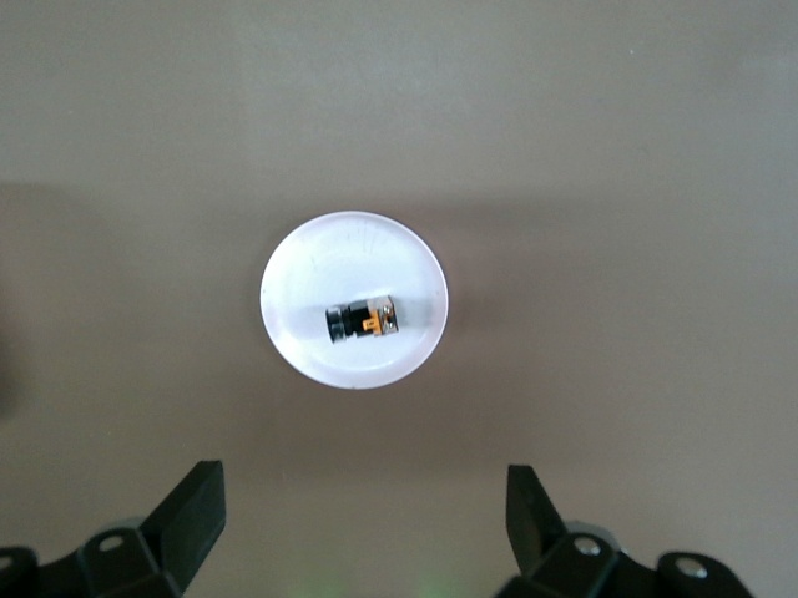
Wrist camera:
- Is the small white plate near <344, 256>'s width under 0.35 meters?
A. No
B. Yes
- B. Yes
